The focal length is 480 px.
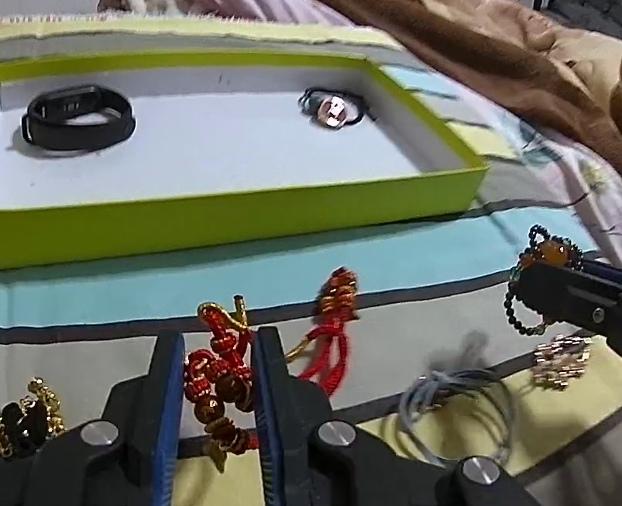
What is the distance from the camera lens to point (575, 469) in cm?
17.7

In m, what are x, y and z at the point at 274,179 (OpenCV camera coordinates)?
(-0.020, -0.041, 0.262)

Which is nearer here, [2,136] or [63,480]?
[63,480]

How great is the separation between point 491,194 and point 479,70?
462 mm

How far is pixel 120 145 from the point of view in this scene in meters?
0.250

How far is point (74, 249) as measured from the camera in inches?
7.06

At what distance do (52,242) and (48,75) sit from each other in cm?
14.8

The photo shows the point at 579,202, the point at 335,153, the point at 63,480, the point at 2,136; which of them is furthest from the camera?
the point at 579,202

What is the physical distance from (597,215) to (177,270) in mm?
480

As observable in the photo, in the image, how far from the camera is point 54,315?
0.166m

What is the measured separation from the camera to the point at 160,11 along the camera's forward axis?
2.024 feet

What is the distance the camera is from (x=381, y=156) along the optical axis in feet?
1.018

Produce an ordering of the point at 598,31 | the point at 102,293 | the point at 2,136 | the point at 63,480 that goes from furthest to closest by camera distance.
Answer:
the point at 598,31 > the point at 2,136 > the point at 102,293 > the point at 63,480

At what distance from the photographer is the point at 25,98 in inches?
9.93

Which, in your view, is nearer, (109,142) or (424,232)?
(109,142)

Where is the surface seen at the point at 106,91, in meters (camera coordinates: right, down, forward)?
(-0.124, -0.100, 0.262)

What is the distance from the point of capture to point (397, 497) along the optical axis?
0.064 m

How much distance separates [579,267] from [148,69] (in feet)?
0.900

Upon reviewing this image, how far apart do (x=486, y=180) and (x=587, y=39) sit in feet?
2.856

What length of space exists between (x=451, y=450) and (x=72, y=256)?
0.175 meters

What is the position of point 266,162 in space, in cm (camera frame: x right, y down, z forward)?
(-2.5, -5.2, 27.3)

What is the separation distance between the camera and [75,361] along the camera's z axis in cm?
15.7

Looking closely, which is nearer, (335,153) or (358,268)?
(358,268)
